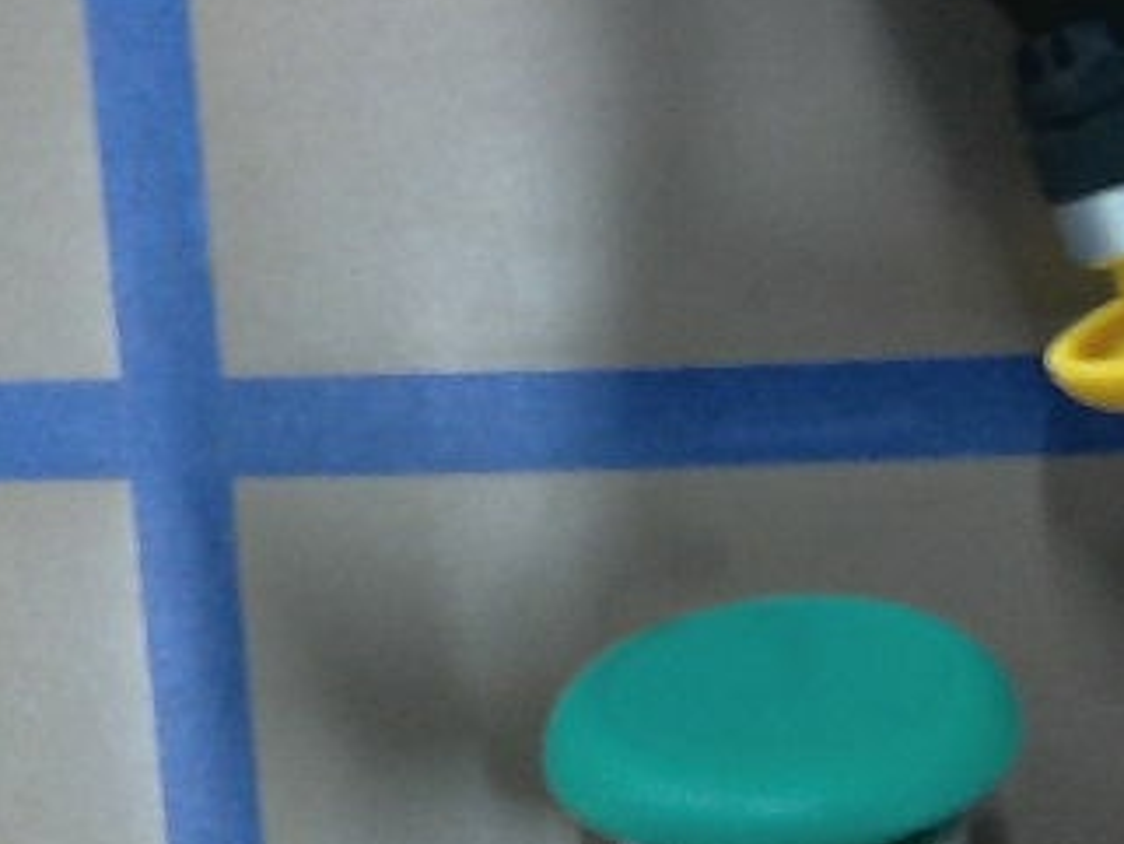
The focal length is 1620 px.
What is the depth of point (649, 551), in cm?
16.2
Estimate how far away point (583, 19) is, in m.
0.154
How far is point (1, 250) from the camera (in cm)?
15.8
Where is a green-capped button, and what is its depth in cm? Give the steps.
Position in the image: (765, 730)
Opposite edges: (547, 730), (1017, 730)
Size in pixels = 1017 - 547 = 470 px
Real size ≈ 4.2 cm
Depth = focal length * real size / size in pixels = 1620 * 4.2 / 470 = 14.5 cm
